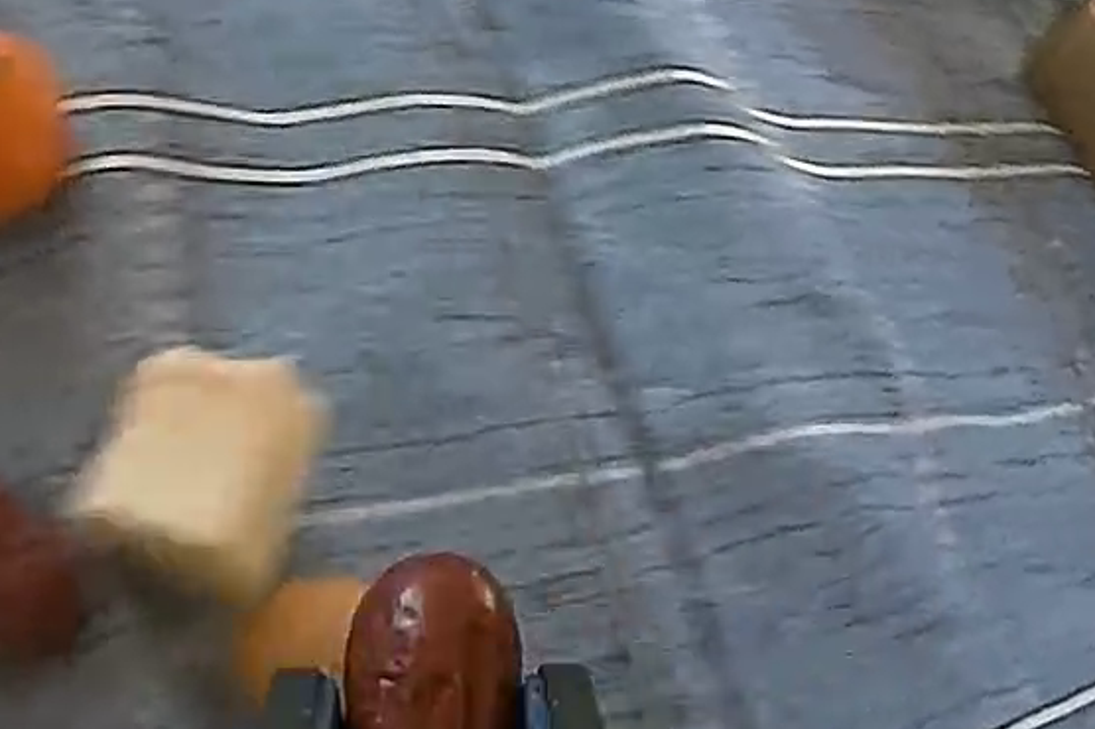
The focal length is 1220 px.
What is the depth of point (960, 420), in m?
0.260
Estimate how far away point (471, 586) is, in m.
0.121
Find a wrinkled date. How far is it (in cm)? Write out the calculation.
Position in the image: (436, 625)
Endpoints: (345, 707), (520, 707)
Span in pixels = 520 - 345 = 175 px
Physical span ≈ 1.7 cm
Distance from the camera = focal length · physical span / span in pixels = 1220 · 1.7 / 175 = 11.9 cm
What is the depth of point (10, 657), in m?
0.174
